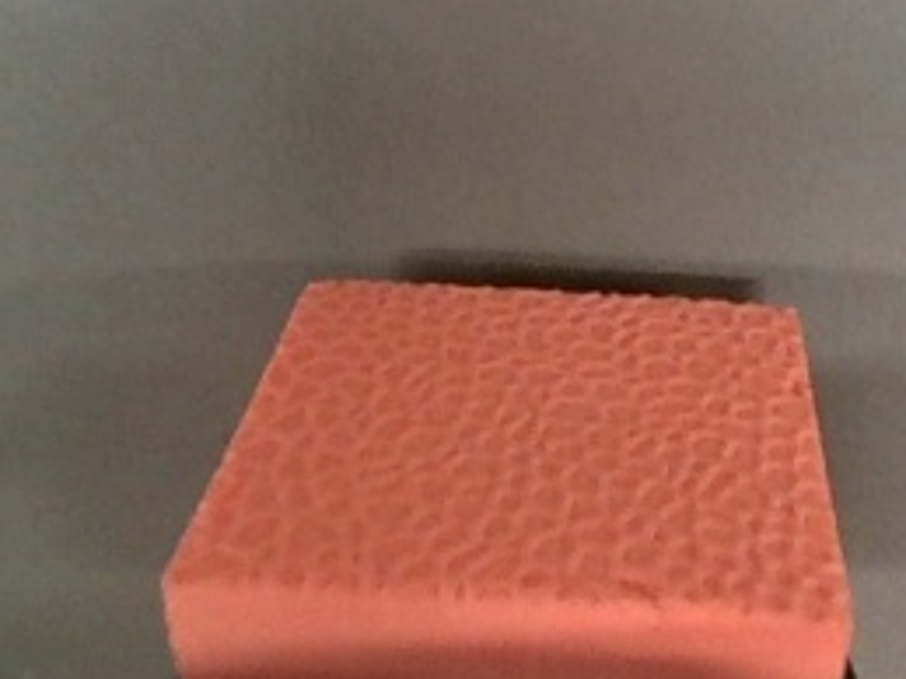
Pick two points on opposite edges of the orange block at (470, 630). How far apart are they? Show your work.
Actual size ≈ 5.8 cm
Opposite edges: (169, 630), (848, 630)
Size in the image = 848 - 169 = 679 px
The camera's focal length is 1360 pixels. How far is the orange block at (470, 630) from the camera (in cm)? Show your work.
Depth = focal length · actual size / size in the image = 1360 · 5.8 / 679 = 11.6 cm
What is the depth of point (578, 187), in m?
0.165
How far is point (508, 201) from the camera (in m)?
0.166
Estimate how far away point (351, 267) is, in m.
0.169
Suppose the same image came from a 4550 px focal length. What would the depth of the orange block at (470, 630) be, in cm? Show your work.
Depth = focal length · actual size / size in the image = 4550 · 5.8 / 679 = 38.9 cm
